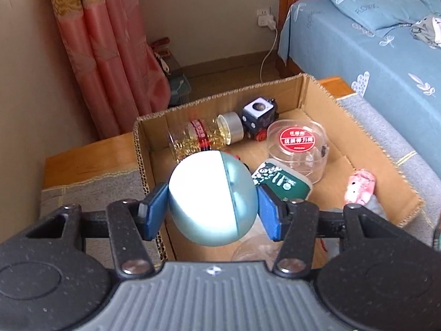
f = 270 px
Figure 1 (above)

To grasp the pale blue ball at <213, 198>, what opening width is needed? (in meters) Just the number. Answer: 0.047
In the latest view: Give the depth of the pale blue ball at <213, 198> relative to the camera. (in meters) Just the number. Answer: 0.131
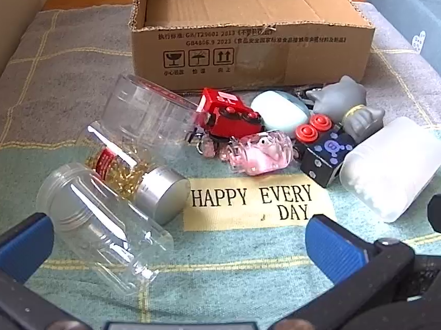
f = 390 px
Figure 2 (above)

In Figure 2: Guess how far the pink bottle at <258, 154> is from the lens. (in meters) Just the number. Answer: 0.306
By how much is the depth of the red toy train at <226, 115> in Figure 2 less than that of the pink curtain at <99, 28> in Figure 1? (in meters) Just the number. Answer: 0.189
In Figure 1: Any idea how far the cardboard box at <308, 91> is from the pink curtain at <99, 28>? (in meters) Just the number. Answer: 0.440
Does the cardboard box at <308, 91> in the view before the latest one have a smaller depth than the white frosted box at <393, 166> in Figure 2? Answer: Nope
